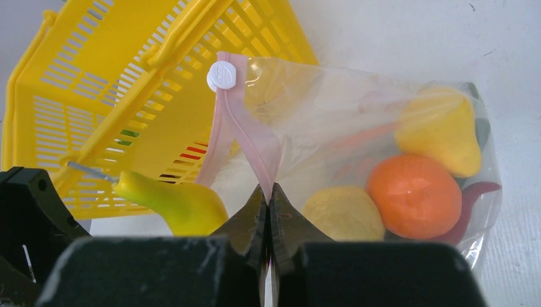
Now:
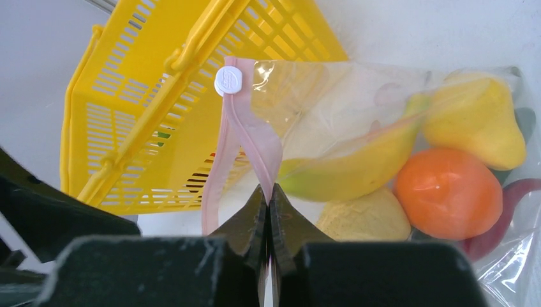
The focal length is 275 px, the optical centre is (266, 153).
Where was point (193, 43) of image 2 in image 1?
[172, 39]
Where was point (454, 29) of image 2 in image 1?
[414, 43]
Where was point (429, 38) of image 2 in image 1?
[392, 50]
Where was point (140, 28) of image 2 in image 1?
[101, 18]
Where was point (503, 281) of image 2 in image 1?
hidden
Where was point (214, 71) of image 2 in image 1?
[192, 68]
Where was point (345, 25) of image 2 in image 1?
[315, 32]
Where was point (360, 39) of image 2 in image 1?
[330, 47]
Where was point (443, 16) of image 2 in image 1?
[405, 31]
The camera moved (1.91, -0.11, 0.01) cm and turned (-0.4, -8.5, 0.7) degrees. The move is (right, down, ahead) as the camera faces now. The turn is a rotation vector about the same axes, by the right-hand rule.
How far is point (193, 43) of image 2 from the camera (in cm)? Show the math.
Same point in image 1: (172, 39)
Lens distortion: small
With the camera's turn undone = (172, 39) rotated by (0.4, 8.5, -0.7) degrees = (214, 42)
Parallax in x = 214 - 193 = 21 px
Pixels from centre = 214 - 266 = -52 px
Depth = (focal length · move right - pixels from centre · move ahead) / parallax = (275 · 1.91 - (-52) · 0.01) / 21 = (525.25 - (-0.52)) / 21 = 525.77 / 21 = 25.0 cm
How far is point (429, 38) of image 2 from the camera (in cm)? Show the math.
Same point in image 1: (392, 50)
Lens distortion: small
With the camera's turn undone = (392, 50) rotated by (0.4, 8.5, -0.7) degrees = (444, 37)
Parallax in x = 444 - 429 = 15 px
Pixels from centre = 444 - 266 = 178 px
Depth = (focal length · move right - pixels from centre · move ahead) / parallax = (275 · 1.91 - 178 · 0.01) / 15 = (525.25 - 1.78) / 15 = 523.47 / 15 = 34.9 cm
